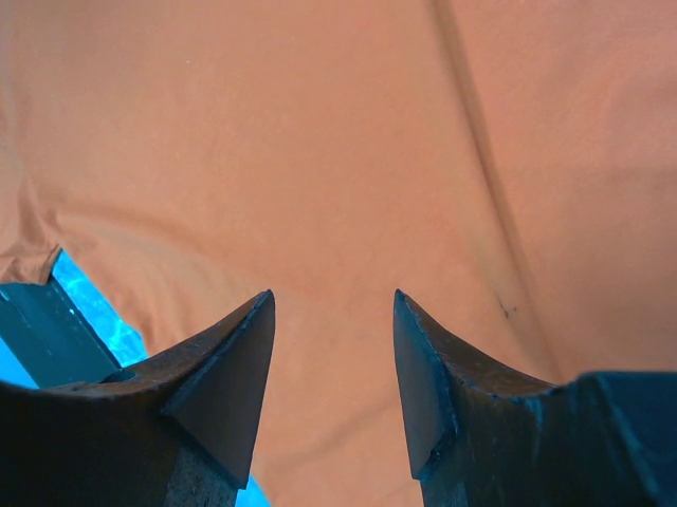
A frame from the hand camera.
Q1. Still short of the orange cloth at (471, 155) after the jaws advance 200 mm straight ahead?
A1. No.

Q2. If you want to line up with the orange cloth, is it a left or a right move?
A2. right

